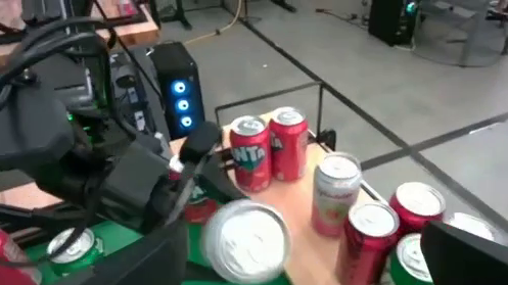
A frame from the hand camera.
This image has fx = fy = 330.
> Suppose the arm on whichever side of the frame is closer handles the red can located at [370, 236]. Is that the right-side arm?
yes
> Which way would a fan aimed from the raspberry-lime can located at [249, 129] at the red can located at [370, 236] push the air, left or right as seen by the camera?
right
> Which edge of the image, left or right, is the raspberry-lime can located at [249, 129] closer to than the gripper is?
left
